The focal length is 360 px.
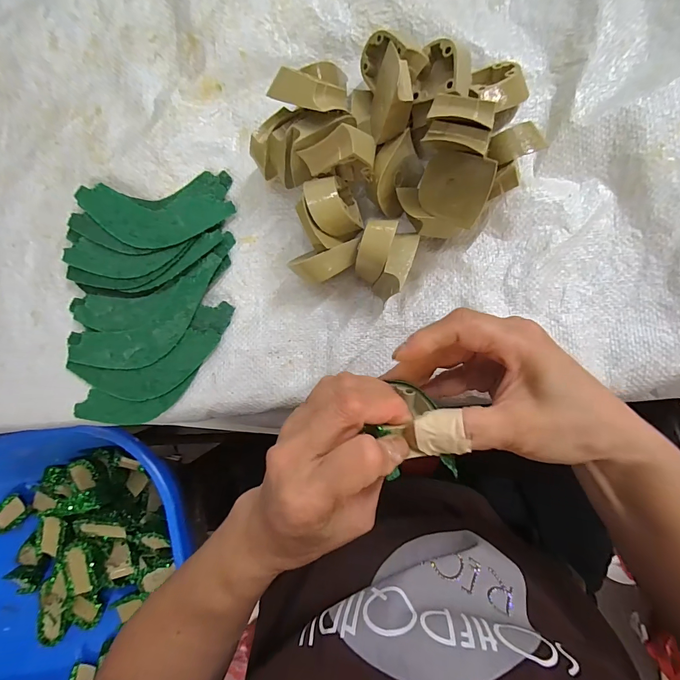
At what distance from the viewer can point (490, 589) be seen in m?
0.242

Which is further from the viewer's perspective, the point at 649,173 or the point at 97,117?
the point at 97,117

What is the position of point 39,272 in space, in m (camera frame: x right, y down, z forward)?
(-0.270, -0.061, 0.328)

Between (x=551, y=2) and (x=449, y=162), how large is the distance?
18.8 centimetres

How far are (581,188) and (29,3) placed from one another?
520mm

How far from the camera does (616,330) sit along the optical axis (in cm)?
26.8

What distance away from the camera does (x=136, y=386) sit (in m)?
0.300

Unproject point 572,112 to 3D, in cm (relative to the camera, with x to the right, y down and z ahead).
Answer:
(17.3, -17.0, 27.2)

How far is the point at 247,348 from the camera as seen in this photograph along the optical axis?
296mm

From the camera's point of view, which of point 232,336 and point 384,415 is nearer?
point 384,415

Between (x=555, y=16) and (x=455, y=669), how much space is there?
452 millimetres

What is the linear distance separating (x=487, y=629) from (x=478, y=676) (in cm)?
2.7

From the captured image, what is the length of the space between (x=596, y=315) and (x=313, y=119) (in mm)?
249

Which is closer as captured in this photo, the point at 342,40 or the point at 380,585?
the point at 380,585

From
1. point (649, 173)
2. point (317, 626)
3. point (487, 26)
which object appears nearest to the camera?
point (317, 626)

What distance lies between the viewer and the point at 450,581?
0.782ft

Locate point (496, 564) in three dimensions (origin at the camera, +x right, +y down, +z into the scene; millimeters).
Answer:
(109, 155, 252)

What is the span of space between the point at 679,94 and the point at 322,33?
0.890ft

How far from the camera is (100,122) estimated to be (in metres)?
0.331

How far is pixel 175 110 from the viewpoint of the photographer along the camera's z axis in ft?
1.048

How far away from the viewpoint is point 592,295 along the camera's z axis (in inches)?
10.73

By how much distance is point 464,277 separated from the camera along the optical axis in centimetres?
28.3

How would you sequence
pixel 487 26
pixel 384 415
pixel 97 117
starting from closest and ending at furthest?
pixel 384 415 → pixel 487 26 → pixel 97 117
